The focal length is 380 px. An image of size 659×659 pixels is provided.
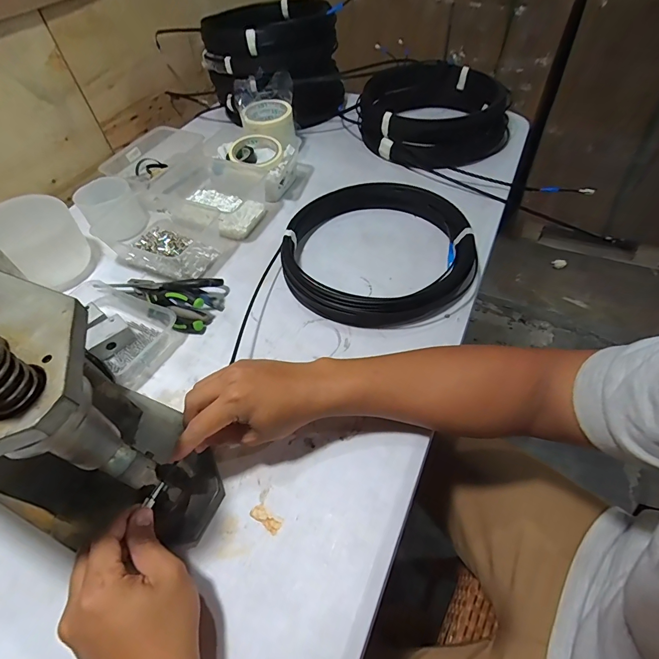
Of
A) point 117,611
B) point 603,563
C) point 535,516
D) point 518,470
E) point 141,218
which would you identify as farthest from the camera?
point 141,218

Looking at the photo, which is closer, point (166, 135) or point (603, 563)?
point (603, 563)

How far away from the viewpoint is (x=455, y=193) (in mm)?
642

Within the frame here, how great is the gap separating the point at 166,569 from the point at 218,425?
0.11m

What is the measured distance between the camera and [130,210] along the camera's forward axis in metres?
0.64

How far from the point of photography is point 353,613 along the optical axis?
0.31m

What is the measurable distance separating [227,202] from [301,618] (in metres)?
0.61

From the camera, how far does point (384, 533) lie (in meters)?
0.34

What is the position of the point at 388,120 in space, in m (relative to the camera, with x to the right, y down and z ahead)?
(0.108, -0.379, 0.681)

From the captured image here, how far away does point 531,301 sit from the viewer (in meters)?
1.40

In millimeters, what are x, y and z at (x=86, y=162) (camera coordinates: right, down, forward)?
(-550, -378, 850)

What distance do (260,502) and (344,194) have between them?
484mm

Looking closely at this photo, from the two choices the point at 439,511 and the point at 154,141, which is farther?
the point at 154,141

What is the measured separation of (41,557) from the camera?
0.36m

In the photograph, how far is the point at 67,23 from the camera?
72.5 cm

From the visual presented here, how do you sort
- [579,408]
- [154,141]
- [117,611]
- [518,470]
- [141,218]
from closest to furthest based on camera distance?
[117,611]
[579,408]
[518,470]
[141,218]
[154,141]

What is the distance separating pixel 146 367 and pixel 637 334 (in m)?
1.50

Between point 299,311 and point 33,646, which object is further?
point 299,311

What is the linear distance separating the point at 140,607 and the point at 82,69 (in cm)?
97.1

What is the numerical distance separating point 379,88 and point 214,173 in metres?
0.49

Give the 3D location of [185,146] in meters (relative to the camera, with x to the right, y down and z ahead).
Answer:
(-0.284, -0.362, 0.742)

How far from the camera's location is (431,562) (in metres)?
0.93

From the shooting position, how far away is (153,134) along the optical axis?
2.366 ft
